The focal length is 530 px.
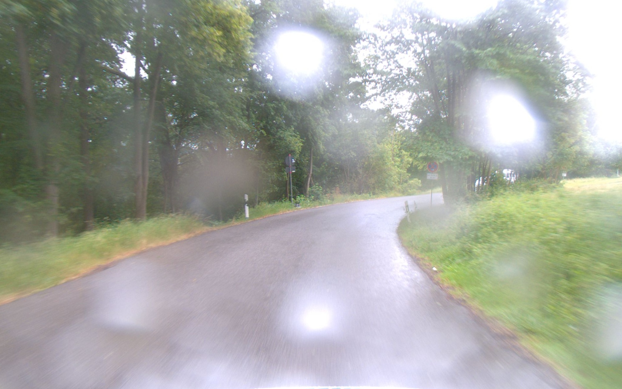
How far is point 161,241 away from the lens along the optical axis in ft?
44.3

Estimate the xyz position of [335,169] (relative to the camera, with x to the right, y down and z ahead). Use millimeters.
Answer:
(2475, -2448, 54405)

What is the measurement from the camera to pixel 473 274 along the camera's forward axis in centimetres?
902

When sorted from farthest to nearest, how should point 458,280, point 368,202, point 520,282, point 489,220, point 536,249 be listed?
point 368,202, point 489,220, point 458,280, point 536,249, point 520,282

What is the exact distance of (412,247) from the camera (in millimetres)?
14088

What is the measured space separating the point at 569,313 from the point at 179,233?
36.4 ft

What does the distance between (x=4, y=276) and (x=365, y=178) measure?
4690cm

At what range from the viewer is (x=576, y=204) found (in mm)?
9185

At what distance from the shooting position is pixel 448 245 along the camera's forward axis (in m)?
12.7

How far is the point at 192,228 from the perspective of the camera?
16.3 meters

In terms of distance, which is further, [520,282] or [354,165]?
[354,165]

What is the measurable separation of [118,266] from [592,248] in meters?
7.81

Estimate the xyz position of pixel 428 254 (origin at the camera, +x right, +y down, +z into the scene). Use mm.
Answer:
(2758, 1340, 12405)

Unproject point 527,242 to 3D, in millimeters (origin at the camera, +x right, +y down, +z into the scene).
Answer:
(3284, 693, 7991)

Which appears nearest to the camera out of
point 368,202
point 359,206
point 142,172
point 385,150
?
point 142,172

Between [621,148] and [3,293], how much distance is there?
87020 millimetres

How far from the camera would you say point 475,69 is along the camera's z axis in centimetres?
1807

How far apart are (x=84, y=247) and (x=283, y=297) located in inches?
190

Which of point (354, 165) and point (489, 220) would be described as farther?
point (354, 165)

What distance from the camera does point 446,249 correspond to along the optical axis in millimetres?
11770

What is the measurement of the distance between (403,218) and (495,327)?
19619mm

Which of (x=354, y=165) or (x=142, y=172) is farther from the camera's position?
(x=354, y=165)

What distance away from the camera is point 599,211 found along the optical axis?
7.70m
